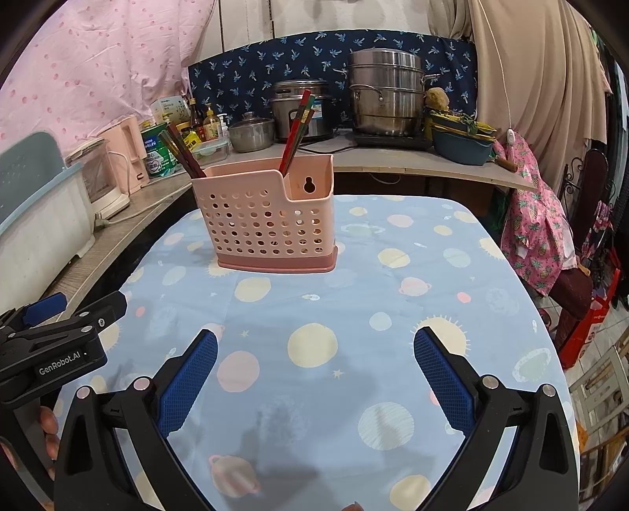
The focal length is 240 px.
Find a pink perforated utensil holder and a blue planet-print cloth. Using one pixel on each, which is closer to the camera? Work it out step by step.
Pink perforated utensil holder: at (269, 222), depth ≈ 29.9 cm
Blue planet-print cloth: at (315, 410), depth ≈ 18.9 cm
Compare the depths: 18.9 < 29.9
Closer: blue planet-print cloth
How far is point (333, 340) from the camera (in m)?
0.246
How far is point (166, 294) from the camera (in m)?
0.321
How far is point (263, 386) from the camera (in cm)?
21.0
